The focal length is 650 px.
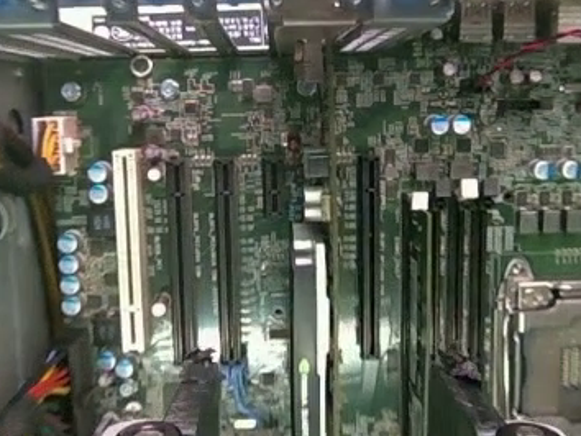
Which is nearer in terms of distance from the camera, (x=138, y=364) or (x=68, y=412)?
(x=68, y=412)

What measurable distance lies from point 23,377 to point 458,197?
193mm

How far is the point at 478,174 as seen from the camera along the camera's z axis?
0.283 meters

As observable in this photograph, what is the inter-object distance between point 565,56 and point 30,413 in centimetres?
25.9

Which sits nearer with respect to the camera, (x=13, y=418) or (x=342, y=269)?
(x=13, y=418)

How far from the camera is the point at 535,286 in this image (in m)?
0.288

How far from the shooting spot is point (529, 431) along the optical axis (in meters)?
0.109

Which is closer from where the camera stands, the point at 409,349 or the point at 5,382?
the point at 5,382

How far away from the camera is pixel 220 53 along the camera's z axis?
0.871 feet

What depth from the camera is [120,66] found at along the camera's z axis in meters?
0.270

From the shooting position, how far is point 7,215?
237 mm

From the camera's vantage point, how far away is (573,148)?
28.2 cm

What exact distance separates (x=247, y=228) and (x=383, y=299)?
0.068m

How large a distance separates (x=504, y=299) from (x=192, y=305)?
0.139 m

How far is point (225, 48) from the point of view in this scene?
0.812ft

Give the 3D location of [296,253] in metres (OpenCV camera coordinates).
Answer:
(0.002, 0.012, 0.225)

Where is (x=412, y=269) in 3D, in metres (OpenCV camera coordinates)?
(0.054, 0.022, 0.285)
